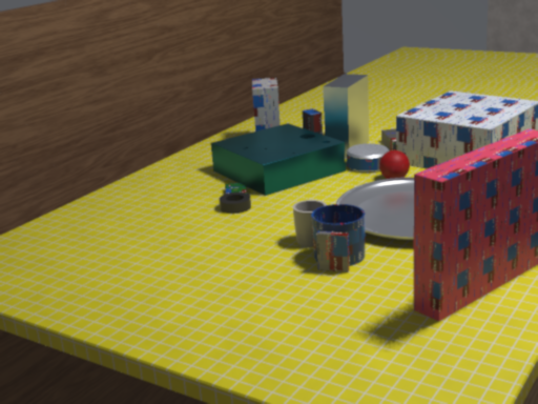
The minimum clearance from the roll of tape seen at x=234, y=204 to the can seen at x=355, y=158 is 242 mm.
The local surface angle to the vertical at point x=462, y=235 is 0 degrees.
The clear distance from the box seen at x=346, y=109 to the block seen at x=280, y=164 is 34 mm.
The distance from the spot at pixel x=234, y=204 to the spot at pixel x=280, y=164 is 132 mm.
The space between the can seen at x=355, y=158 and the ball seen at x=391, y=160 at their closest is 23 mm.
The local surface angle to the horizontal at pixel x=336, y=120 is 90 degrees.
